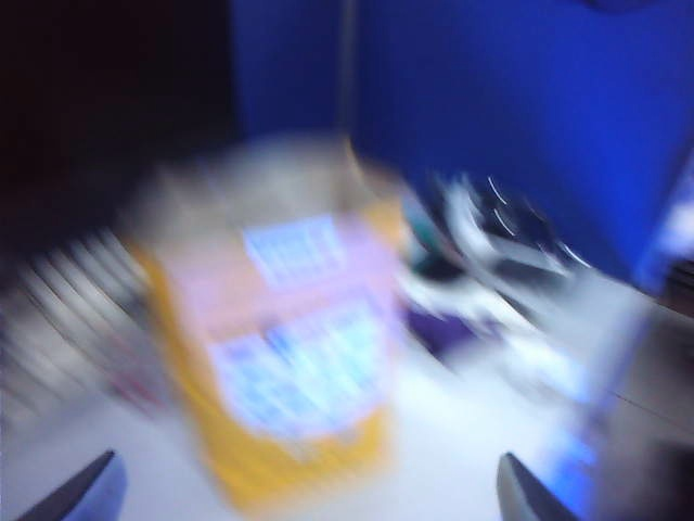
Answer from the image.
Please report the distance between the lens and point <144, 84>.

501 millimetres.

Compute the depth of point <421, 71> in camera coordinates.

769 millimetres.

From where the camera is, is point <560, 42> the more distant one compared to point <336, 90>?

No.

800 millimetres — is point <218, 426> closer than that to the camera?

Yes.

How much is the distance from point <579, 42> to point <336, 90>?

415 millimetres.

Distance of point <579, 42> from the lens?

611 millimetres.

